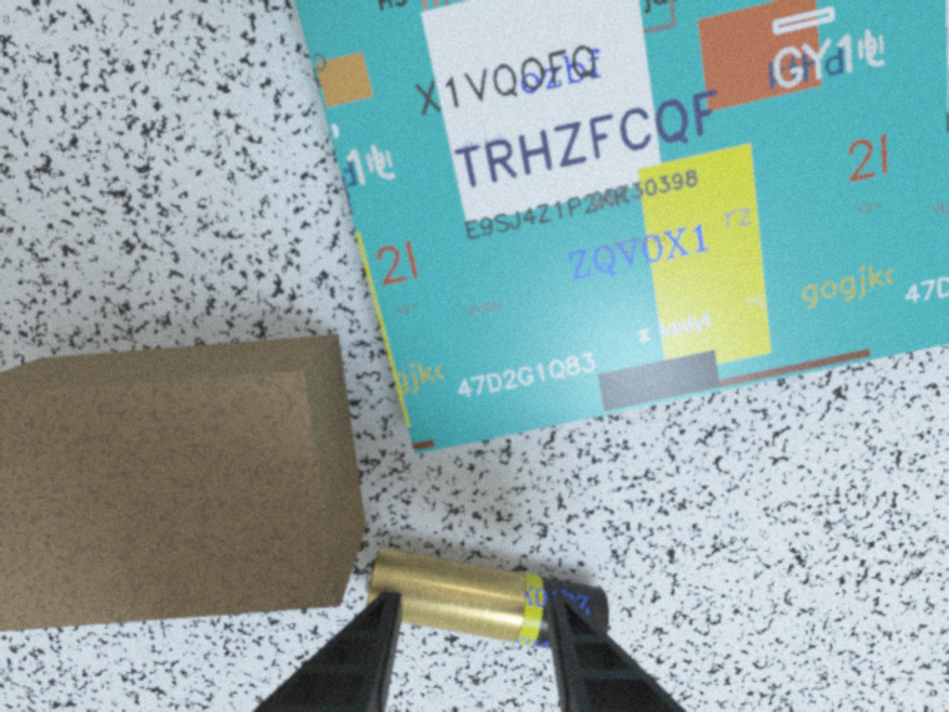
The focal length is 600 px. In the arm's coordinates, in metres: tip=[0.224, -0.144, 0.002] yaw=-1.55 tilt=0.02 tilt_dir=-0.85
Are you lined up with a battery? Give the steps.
Battery: pixel (476, 597)
Spot straight below the gripper: (474, 548)
Error right in the picture ~ 0.000 m
Error up in the picture ~ -0.005 m
Picture right, in the arm's axes = (cos(yaw), sin(yaw)) = (cos(-1.55), sin(-1.55)) = (0.021, -1.000)
Picture up, in the arm's axes = (-sin(yaw), cos(yaw)) = (1.000, 0.021)
Move = error right * picture right + error up * picture up = 0.000 * (0.021, -1.000) + (-0.005) * (1.000, 0.021) = (-0.005, 0.000) m
Target = tip + move = (0.224, -0.144) + (-0.005, 0.000) = (0.219, -0.144) m
Length of the move = sqrt((-0.005)**2 + 0.000**2) = 0.005 m
Lined up (within 0.02 m)? 0.005 < 0.02, so yes
